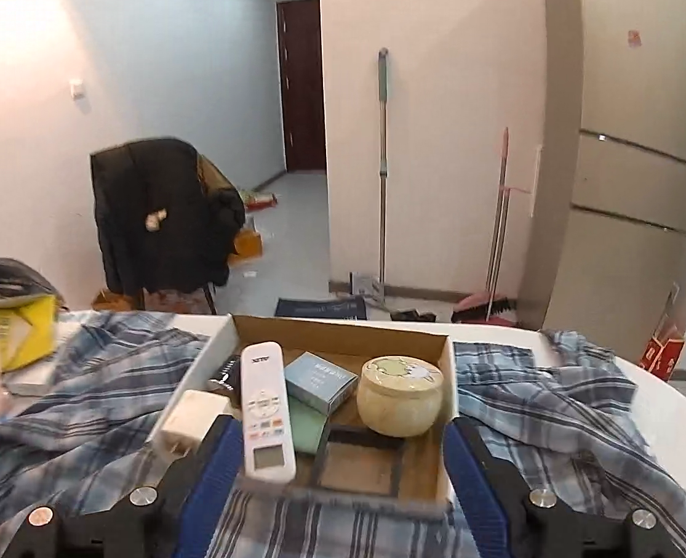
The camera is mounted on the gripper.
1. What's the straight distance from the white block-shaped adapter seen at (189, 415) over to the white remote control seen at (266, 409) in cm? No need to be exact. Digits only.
7
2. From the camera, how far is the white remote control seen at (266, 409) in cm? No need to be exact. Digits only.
30
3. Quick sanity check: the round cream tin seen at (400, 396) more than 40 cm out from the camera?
No
